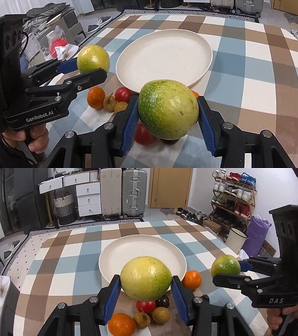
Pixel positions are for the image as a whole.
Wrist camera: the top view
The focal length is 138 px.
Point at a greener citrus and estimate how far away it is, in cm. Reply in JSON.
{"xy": [168, 109], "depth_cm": 9.3}
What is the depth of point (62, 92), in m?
0.10
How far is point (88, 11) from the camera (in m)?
3.01
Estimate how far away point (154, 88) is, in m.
0.11
